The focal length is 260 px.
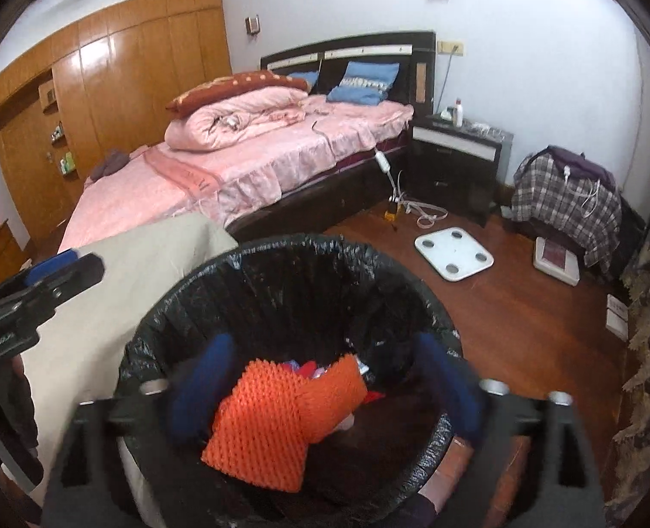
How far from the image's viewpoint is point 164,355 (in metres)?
0.237

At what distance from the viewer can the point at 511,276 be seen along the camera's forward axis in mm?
901

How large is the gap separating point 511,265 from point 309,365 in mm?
1041

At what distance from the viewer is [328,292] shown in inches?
13.23

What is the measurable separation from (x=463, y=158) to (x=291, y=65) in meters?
1.807

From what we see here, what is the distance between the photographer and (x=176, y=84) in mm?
2259

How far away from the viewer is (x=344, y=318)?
33.5 centimetres

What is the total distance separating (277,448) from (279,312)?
0.619ft

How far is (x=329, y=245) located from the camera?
317mm

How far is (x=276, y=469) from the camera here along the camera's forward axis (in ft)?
0.593

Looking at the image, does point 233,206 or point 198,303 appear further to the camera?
point 233,206

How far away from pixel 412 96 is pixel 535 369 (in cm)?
155.8

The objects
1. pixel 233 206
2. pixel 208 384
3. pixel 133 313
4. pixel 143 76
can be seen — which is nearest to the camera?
pixel 208 384

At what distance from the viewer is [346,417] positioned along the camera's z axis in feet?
0.853

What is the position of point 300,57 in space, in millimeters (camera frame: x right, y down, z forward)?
(-217, -1797, 1764)

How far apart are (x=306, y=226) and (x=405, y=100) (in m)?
1.059

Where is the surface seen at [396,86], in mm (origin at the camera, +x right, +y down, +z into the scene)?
(442, -1093, 1311)

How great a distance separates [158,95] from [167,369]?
3.412 meters

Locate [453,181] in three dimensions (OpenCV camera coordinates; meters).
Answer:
(0.649, -0.416, 1.168)

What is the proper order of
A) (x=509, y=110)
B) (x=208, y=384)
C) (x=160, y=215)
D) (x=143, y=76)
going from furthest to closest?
(x=143, y=76)
(x=509, y=110)
(x=160, y=215)
(x=208, y=384)

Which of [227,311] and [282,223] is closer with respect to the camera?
[227,311]

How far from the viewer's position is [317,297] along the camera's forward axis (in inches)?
13.55

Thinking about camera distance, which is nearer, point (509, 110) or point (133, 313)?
point (133, 313)
